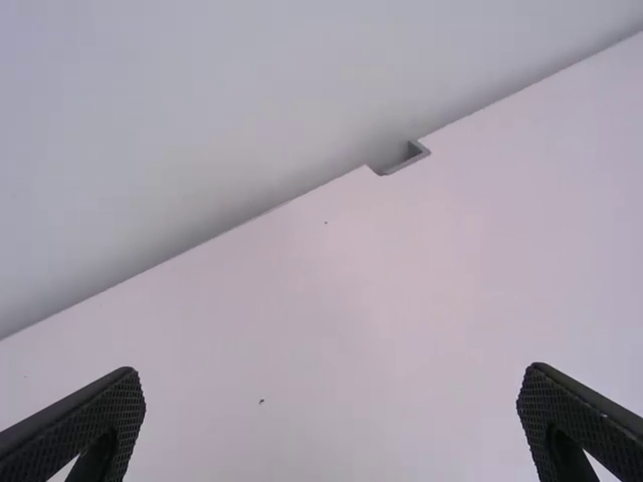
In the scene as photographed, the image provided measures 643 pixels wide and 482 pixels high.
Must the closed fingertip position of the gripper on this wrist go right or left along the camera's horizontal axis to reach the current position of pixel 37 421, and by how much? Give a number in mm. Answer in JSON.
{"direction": "left", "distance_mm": 50}

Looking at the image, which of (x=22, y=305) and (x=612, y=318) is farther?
(x=22, y=305)

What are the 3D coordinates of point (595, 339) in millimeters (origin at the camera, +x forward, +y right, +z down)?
(267, 182, 65)

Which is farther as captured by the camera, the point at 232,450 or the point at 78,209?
the point at 78,209

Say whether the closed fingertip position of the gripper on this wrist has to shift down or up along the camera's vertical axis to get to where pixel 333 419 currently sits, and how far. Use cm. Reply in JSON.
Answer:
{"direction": "down", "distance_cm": 8.3}

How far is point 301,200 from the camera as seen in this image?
0.416 meters

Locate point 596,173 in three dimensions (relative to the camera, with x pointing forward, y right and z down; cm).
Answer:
(36.9, 25.3, -6.8)

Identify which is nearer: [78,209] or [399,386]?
[399,386]

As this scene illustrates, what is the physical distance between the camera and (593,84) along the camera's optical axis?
466mm

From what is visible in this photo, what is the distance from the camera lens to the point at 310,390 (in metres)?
0.278

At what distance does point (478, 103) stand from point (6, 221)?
1.680 feet

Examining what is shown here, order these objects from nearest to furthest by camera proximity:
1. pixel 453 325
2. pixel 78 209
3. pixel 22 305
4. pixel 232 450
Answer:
pixel 232 450, pixel 453 325, pixel 78 209, pixel 22 305

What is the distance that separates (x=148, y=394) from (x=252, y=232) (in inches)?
6.77

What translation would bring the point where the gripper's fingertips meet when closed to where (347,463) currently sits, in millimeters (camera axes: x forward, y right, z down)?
(148, 10, 102)

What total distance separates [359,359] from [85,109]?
0.282m

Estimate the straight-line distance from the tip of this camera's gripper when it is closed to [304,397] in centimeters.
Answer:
19.6

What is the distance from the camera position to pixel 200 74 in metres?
0.323

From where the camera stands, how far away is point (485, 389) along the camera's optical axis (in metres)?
0.258

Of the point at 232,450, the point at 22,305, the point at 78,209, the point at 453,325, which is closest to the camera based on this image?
the point at 232,450

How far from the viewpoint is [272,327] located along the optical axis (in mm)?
318

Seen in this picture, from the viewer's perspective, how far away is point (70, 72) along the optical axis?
0.281 meters

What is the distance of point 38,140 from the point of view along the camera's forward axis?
0.297 meters

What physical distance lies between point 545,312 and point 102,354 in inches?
13.98

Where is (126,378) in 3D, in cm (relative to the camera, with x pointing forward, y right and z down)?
(8.7, -4.6, 3.0)

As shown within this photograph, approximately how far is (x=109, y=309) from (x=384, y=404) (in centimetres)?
26.4

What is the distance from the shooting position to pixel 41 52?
10.51 inches

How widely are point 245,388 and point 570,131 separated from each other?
1.354 feet
